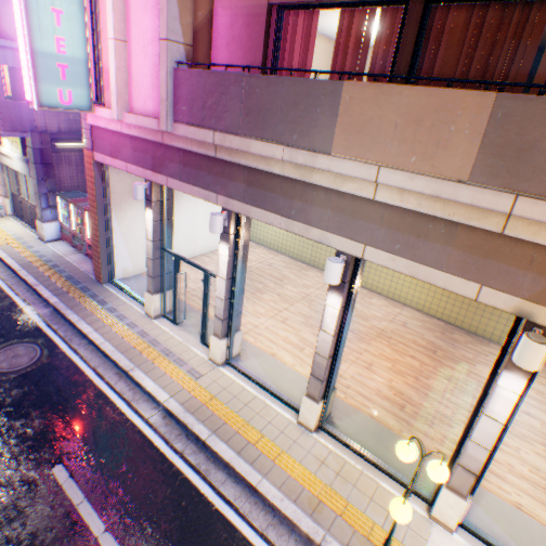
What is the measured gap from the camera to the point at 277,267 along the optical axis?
15.2 metres

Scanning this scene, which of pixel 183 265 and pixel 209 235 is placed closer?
pixel 183 265

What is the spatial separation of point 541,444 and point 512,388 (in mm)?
4911

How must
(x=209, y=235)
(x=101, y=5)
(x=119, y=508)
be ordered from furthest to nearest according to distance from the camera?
(x=209, y=235) → (x=101, y=5) → (x=119, y=508)

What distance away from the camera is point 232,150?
6726 mm

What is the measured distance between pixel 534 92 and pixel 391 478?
7.18 m

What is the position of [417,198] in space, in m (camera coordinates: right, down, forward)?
(2.07, -1.07, 4.88)

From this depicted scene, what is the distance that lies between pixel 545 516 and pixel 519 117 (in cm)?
736

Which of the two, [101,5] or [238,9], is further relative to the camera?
[101,5]

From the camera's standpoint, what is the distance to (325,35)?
10456 mm

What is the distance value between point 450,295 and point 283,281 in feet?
20.1

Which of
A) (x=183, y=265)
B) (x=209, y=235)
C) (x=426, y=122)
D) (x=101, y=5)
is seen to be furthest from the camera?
(x=209, y=235)

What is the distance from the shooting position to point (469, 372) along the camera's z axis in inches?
407

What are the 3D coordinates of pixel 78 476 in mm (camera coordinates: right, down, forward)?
(-3548, 3678, 6607)

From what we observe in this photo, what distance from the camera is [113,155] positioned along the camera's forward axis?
960 cm

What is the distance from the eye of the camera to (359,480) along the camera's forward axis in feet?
22.9

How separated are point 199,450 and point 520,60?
884 cm

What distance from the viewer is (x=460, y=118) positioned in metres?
4.20

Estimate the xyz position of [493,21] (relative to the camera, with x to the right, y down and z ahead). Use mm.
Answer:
(3336, -3820, 4985)

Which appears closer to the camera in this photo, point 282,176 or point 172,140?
point 282,176

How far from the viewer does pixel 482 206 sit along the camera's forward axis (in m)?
4.35

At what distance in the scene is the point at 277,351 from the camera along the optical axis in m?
10.1

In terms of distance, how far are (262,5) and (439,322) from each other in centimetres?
1123
